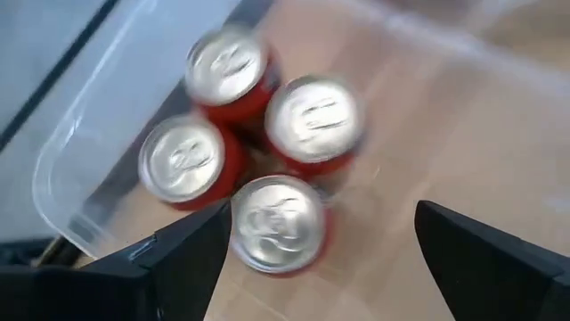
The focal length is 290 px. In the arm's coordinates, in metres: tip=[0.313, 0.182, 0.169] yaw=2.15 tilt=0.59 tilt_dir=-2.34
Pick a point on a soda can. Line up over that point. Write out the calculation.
Soda can: at (313, 115)
Spot straight below the gripper: (325, 223)
Gap right in the picture ≈ -0.001 m
Gap up in the picture ≈ 0.059 m
Picture right, in the arm's axes = (cos(yaw), sin(yaw)) = (cos(2.15), sin(2.15)) = (-0.547, 0.837)
Picture up, in the arm's axes = (-sin(yaw), cos(yaw)) = (-0.837, -0.547)
Move = gap right × picture right + gap up × picture up = -0.001 × (-0.547, 0.837) + 0.059 × (-0.837, -0.547) = (-0.049, -0.033) m
New position = tip + move = (0.313, 0.182) + (-0.049, -0.033) = (0.264, 0.149) m
Distance to move = √((-0.049)² + (-0.033)²) = 0.059 m
Lined up before moving (within 0.02 m)? 0.059 ≥ 0.02, so no
